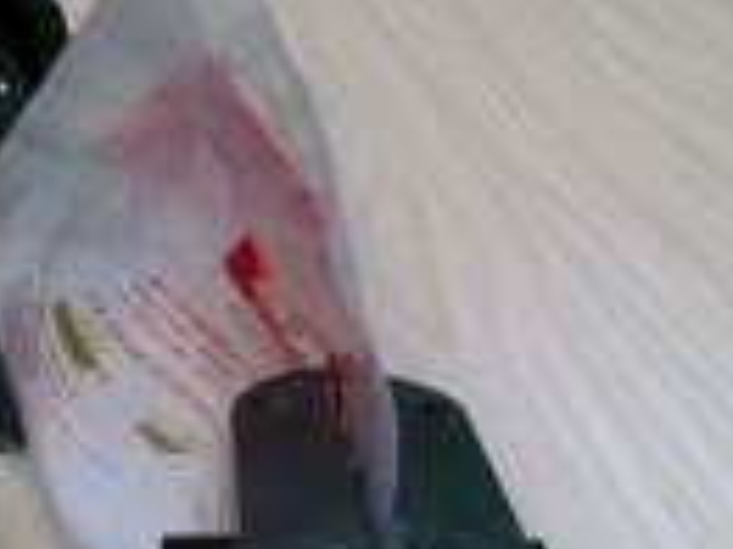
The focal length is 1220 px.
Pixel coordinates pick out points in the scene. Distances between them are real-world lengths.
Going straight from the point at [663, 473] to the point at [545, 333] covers 57 mm.
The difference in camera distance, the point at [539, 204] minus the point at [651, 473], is 70 mm.
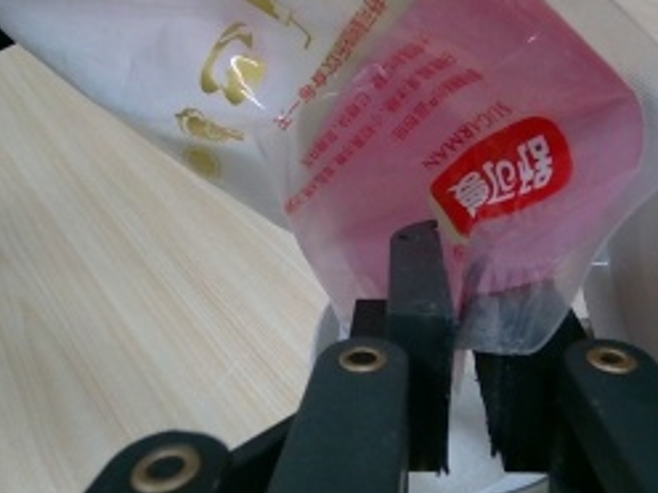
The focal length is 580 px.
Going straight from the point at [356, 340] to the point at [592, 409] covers 30 mm.
